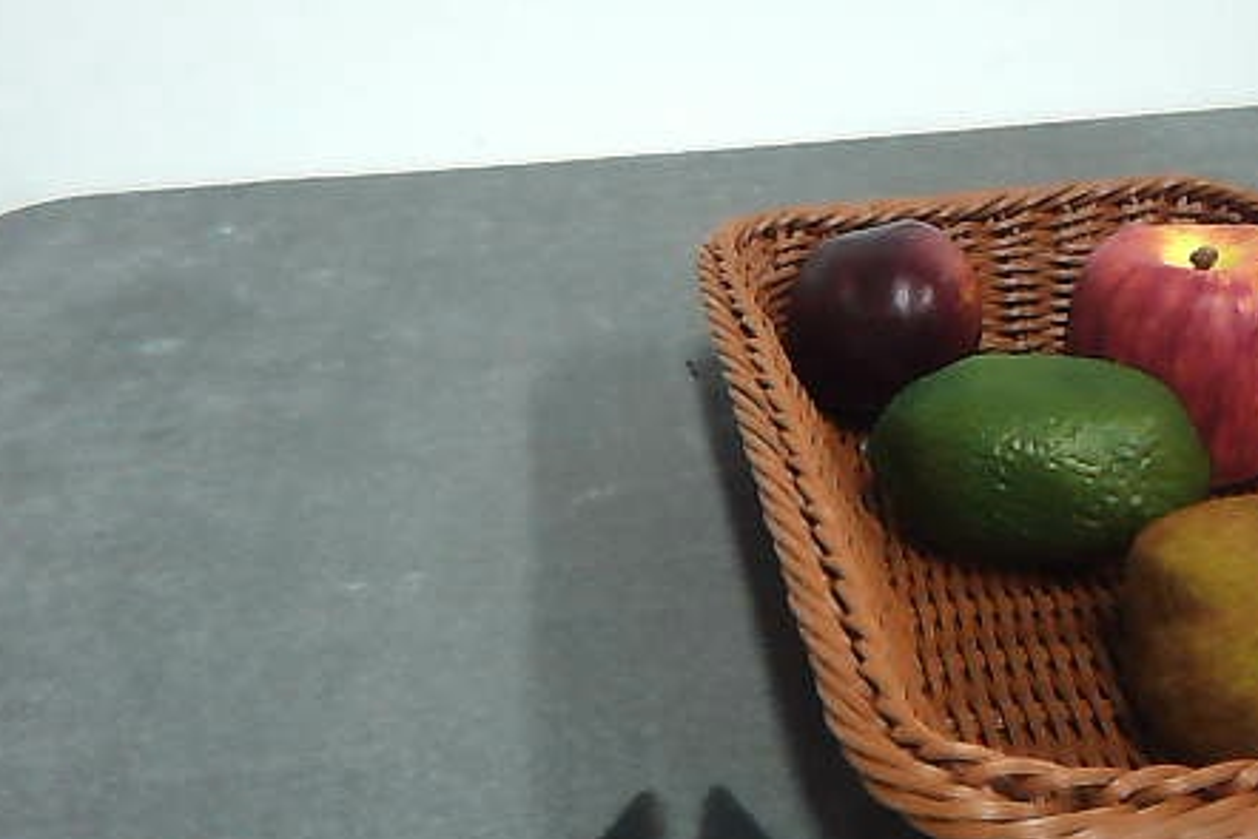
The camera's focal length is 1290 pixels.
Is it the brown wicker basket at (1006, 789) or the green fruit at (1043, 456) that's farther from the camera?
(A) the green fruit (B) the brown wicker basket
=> (A) the green fruit
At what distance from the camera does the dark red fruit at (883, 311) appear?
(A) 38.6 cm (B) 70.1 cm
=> (A) 38.6 cm
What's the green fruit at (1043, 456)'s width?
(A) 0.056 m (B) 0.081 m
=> (A) 0.056 m
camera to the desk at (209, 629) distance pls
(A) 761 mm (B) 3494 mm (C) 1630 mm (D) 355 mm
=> (D) 355 mm
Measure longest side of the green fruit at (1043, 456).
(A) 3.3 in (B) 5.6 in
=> (A) 3.3 in
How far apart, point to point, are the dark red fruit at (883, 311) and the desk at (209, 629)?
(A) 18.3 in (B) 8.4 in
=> (B) 8.4 in
